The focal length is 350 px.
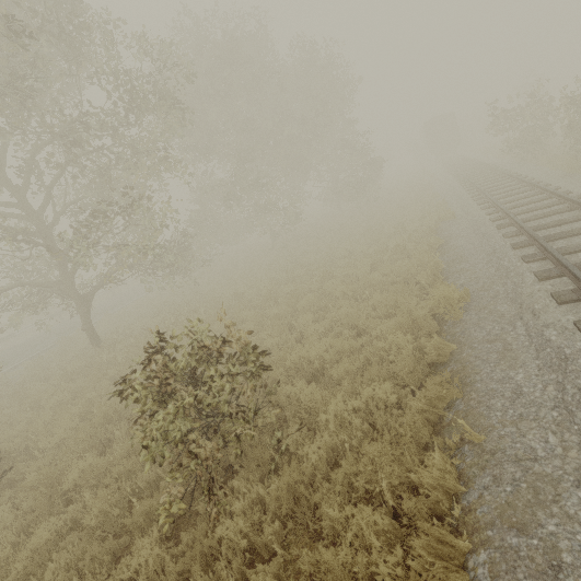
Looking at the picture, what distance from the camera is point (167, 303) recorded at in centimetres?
1840

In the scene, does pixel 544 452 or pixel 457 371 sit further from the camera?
pixel 457 371

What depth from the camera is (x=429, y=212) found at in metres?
15.6

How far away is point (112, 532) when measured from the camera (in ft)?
18.0

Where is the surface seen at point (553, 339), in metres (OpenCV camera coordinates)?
(3.68, 0.68, 4.71)

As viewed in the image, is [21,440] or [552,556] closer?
[552,556]

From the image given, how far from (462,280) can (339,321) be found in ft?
9.92

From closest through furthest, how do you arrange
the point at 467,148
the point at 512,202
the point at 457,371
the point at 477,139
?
1. the point at 457,371
2. the point at 512,202
3. the point at 467,148
4. the point at 477,139

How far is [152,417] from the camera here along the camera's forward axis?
15.2 feet

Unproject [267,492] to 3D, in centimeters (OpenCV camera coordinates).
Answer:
(-30, 277, 491)

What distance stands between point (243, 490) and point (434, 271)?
268 inches

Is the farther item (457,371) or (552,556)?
(457,371)

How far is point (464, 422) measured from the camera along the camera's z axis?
3934 millimetres

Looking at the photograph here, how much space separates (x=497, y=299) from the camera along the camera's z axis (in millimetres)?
6501

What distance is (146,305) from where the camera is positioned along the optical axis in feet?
64.3

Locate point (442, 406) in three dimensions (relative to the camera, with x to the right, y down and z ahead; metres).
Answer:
(2.19, 1.66, 4.95)

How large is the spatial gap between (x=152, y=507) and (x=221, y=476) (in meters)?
1.05

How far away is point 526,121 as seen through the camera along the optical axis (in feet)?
65.0

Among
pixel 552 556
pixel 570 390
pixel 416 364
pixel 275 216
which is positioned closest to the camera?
pixel 552 556

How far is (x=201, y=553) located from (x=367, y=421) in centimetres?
269

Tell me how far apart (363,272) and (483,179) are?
11681mm

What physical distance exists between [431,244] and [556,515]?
31.6 feet

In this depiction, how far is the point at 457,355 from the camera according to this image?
5606 mm
